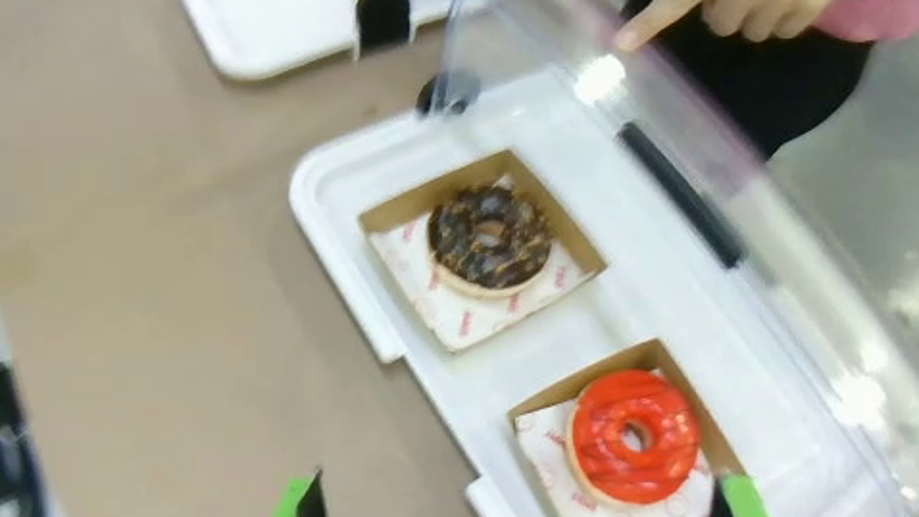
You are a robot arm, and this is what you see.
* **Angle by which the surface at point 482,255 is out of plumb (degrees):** 85
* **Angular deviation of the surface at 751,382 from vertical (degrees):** 88
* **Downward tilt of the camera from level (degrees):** 58
